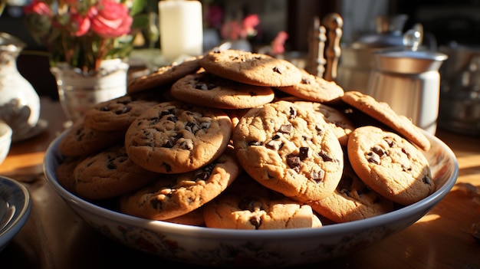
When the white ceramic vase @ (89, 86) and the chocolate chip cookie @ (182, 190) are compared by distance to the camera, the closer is the chocolate chip cookie.
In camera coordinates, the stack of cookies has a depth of 0.38 m.
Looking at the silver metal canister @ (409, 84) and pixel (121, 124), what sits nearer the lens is pixel (121, 124).
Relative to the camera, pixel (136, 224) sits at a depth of 0.34 m.
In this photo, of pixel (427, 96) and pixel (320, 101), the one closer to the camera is pixel (320, 101).
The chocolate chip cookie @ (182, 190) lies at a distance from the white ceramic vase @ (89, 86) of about 0.33 m.
